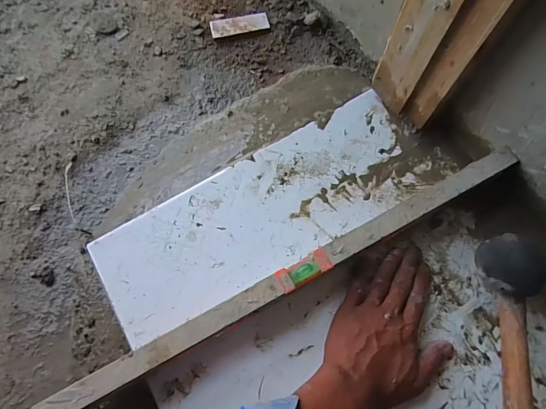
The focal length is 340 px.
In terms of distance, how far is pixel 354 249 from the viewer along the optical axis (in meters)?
0.37

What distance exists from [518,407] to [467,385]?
0.211 ft

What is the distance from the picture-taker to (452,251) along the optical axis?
1.416 feet

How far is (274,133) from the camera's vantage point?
49.3 cm

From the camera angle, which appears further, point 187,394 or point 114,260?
point 114,260

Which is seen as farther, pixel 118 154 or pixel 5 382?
pixel 118 154

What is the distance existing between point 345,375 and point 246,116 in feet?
1.23

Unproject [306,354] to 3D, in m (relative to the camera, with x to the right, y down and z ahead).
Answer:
(0.038, 0.172, 0.392)

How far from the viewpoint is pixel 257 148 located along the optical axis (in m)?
0.48

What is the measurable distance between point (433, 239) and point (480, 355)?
0.460 ft

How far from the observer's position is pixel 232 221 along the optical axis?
447mm

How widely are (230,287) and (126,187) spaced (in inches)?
8.84

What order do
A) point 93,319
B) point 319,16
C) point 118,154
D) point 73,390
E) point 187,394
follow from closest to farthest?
point 73,390
point 187,394
point 93,319
point 118,154
point 319,16

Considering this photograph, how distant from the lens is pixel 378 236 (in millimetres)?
379

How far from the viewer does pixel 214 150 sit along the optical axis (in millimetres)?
499

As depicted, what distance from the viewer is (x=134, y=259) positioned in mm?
431

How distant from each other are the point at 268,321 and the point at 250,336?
1.03 inches

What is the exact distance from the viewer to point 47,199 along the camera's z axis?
503mm

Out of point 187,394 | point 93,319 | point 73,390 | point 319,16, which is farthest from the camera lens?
point 319,16

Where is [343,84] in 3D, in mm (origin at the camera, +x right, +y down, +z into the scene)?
(107, -184, 524)

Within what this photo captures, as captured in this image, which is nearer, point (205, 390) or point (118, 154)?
point (205, 390)

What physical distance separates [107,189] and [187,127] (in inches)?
5.99

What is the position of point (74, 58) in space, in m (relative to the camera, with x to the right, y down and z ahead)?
(-0.339, -0.249, 0.589)
